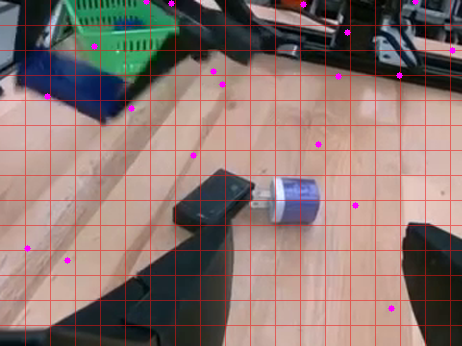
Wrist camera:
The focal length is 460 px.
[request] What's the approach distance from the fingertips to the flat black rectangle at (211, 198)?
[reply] The flat black rectangle at (211, 198): 8.6 inches.
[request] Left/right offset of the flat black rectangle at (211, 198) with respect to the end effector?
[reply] About 2.3 inches left, I think.
